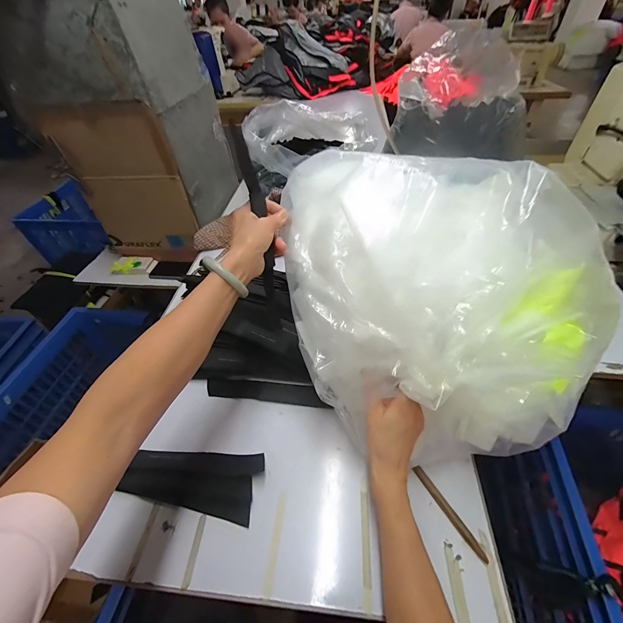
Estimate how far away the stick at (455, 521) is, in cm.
40.5
